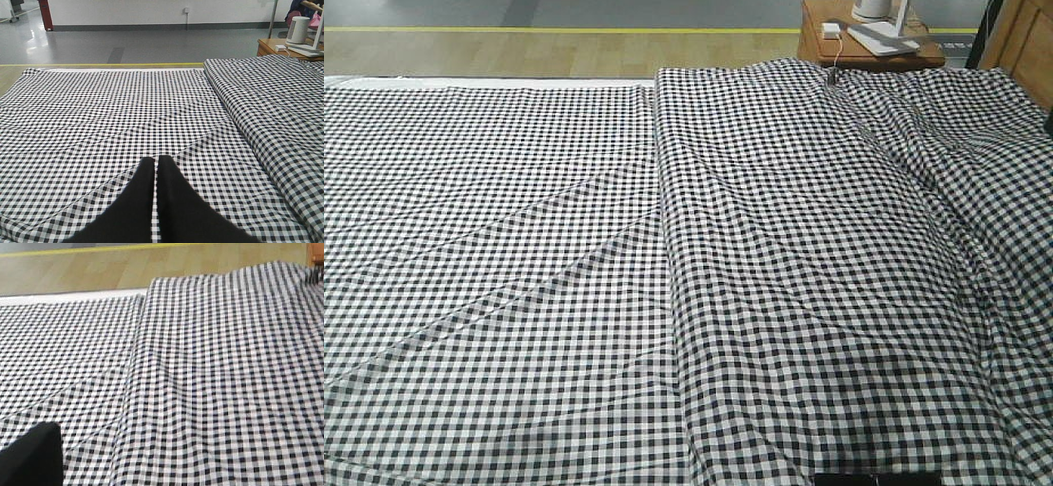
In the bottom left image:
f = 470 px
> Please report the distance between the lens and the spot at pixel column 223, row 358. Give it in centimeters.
105.0
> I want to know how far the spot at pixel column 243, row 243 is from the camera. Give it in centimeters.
293.0
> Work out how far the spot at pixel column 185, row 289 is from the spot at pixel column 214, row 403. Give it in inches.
19.8
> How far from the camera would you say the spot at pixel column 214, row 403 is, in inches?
36.9
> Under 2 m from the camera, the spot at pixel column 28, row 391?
Yep
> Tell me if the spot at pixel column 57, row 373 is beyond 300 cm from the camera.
Nope
